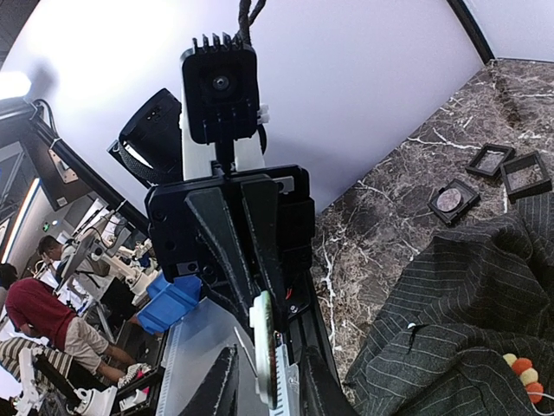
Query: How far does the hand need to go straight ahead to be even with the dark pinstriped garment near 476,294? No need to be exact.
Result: 11cm
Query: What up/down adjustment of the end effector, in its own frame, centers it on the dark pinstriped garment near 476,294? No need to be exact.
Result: 8cm down
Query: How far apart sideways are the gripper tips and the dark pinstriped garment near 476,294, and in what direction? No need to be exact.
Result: 20cm right
